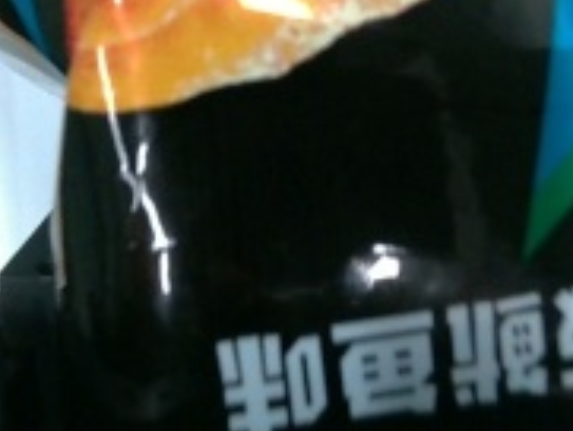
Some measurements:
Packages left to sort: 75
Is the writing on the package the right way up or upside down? Upside down
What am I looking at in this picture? It's a blurry close-up of a shiny black package with pale upside-down Chinese characters, an orange food picture and blue and green accents.
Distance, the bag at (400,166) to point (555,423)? ~1.7 cm
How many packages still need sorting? There are 75 packages left to sort.
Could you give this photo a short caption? Close-up of a glossy black food package
